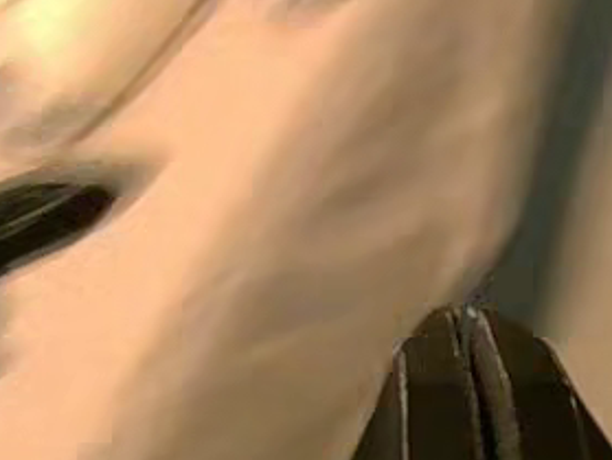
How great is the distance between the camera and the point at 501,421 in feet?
0.27

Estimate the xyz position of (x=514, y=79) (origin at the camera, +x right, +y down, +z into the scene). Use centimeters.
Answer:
(20.3, -14.7, 84.9)

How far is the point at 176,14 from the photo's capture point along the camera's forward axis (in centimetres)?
89.0

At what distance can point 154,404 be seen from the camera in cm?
59.5

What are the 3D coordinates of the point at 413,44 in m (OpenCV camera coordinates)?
(0.094, -0.161, 0.764)

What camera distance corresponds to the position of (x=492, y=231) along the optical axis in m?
0.82

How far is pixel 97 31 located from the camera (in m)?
0.85

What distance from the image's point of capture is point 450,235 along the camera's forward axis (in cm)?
77.7

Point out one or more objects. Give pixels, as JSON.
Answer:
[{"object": "pale cream bed cover", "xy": [308, 123]}, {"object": "dark blue-grey strip", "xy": [580, 58]}]

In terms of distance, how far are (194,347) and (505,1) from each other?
0.46 meters

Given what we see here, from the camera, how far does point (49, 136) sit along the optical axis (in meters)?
0.84

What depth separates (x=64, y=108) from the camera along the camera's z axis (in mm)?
844
